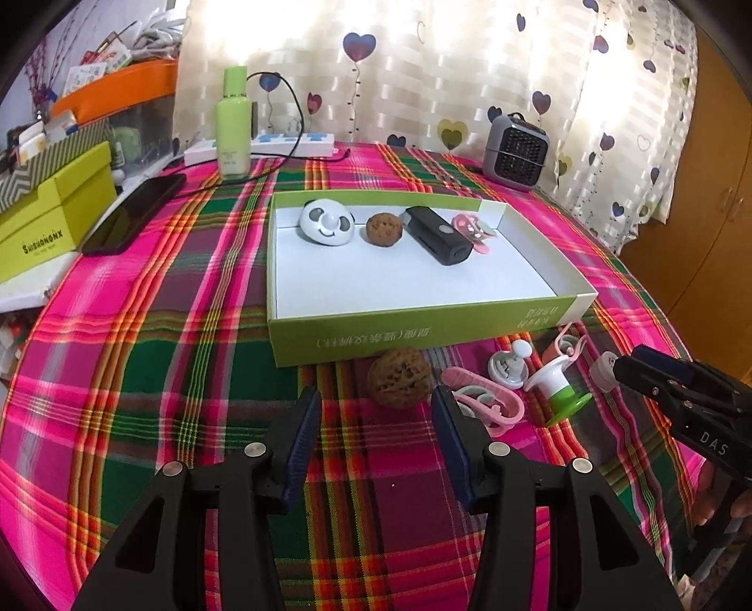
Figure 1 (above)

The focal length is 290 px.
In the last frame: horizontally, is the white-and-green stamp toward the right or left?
right
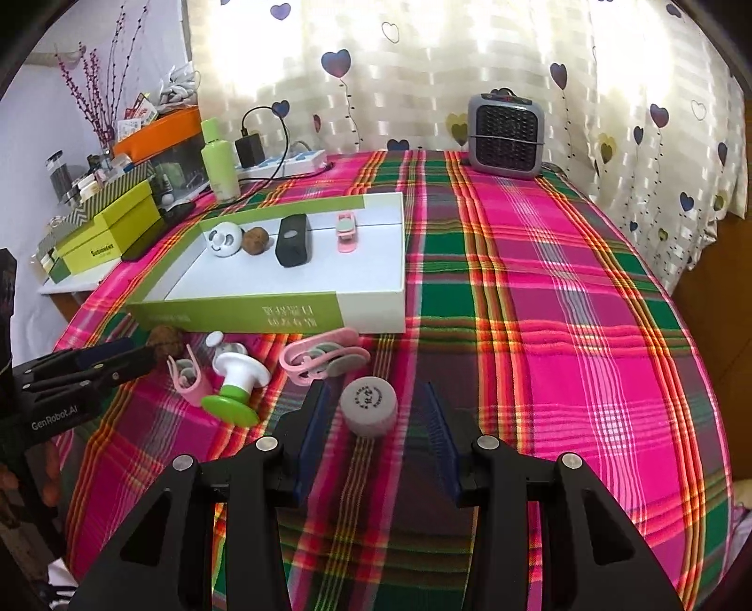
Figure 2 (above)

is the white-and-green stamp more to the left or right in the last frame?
left
